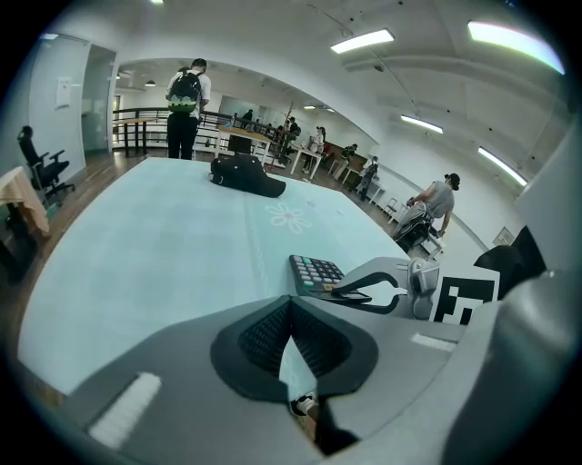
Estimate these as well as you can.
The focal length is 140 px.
Operator: Compare the point at column 361, row 152 with the point at column 398, row 153: which one is closer to the camera?
Robot: point at column 398, row 153
Operator: is the point at column 272, row 172 nearer to camera compared to the point at column 376, row 195
Write 1 for yes and 0 for no.
Robot: 1
Operator: Give me the depth of the point at column 203, row 172. Answer in meters.
Robot: 0.46
Operator: So how far away from us is the point at column 287, row 262 in this picture, in meters?
Robot: 0.29
